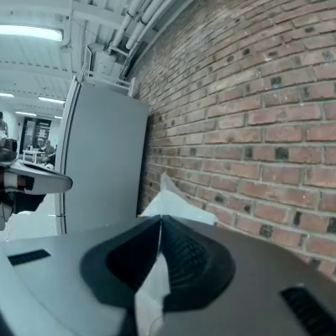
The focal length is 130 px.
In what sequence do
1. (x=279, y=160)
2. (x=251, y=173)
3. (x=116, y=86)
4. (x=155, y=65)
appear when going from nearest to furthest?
(x=279, y=160) < (x=251, y=173) < (x=155, y=65) < (x=116, y=86)

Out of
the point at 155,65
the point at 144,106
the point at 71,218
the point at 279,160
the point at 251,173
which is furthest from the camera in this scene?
the point at 155,65

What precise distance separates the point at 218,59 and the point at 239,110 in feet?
1.02

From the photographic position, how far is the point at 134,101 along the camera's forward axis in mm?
801

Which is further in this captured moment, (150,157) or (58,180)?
(150,157)

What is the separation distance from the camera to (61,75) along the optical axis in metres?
1.97

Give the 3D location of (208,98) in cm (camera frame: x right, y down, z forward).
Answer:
(19.3, -31.7, 52.0)

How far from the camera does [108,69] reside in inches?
67.21

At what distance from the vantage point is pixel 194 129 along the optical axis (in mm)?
591

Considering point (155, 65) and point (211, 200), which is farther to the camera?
point (155, 65)

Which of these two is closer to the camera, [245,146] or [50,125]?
[245,146]

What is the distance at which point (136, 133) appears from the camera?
847 mm

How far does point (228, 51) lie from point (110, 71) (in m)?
2.26

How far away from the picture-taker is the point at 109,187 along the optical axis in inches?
30.81

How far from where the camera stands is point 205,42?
515 millimetres

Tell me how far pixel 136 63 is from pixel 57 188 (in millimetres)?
2266

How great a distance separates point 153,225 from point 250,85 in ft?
1.75

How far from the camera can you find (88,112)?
0.64 meters

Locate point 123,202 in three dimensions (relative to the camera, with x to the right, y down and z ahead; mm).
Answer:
(-313, 250, 856)

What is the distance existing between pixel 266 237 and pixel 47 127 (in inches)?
249.26

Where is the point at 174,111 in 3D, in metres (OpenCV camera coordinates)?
(0.041, -0.343, 0.729)

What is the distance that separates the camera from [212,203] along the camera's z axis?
0.49m

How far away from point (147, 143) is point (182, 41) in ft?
2.84
